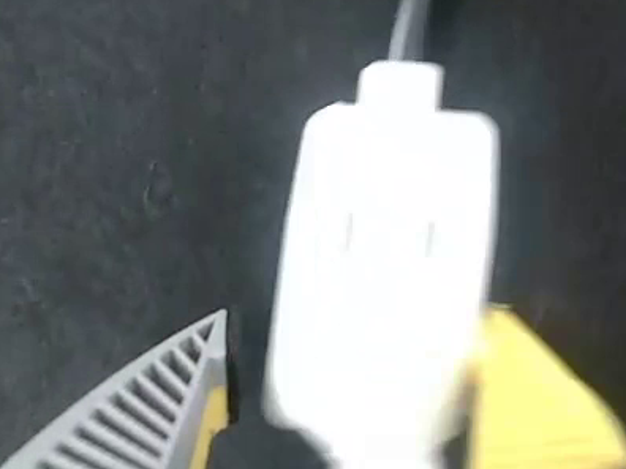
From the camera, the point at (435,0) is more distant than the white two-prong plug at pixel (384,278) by 2.3cm.
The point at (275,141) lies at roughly 12.8cm from the camera.
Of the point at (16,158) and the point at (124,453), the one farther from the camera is the point at (16,158).
